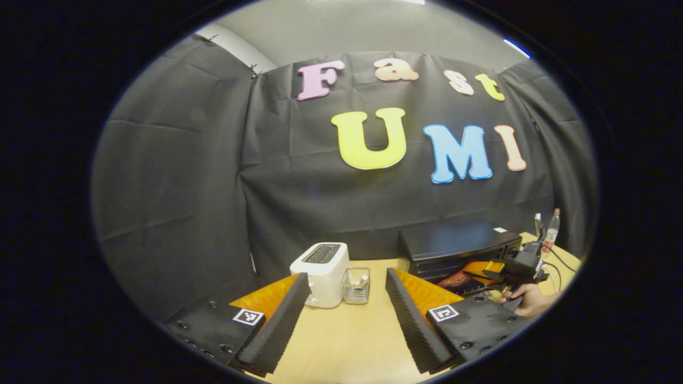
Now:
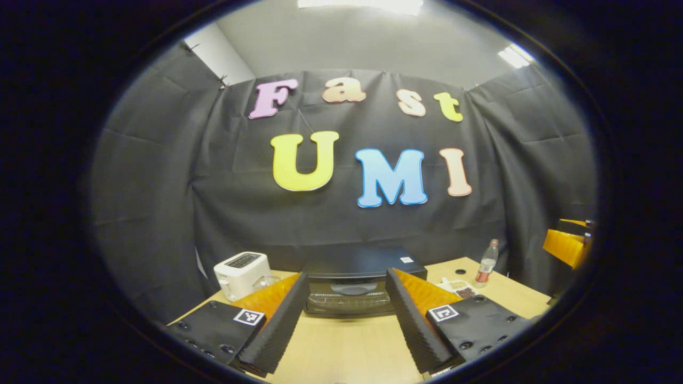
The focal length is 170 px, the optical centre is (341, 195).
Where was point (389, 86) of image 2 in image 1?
[434, 67]
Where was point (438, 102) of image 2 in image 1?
[481, 83]
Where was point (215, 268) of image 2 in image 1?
[292, 266]
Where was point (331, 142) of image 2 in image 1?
[398, 117]
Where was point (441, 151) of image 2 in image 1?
[495, 128]
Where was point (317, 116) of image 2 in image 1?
[376, 93]
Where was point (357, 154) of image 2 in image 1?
[425, 130]
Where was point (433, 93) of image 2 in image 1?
[473, 74]
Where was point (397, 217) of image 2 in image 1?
[468, 192]
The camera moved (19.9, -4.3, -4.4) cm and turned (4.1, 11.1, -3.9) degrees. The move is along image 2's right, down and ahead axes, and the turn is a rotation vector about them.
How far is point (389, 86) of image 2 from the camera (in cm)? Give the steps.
Match in image 1: (434, 67)
Lens distortion: too large to triangulate
Estimated depth: about 86.8 cm
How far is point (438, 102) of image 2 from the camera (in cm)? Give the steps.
Match in image 1: (481, 83)
Lens distortion: too large to triangulate
Estimated depth: about 87.3 cm
